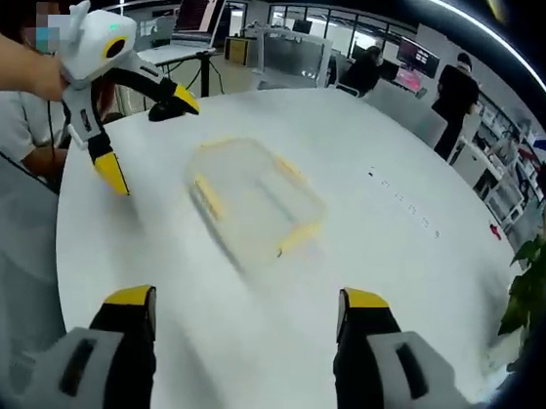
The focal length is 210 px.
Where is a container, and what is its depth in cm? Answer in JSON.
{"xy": [256, 196], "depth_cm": 31.4}
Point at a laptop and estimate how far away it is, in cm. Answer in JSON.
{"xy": [200, 16], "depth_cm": 51.7}
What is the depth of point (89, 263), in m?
0.20
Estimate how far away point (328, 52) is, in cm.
87.2
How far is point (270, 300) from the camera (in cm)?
20.4
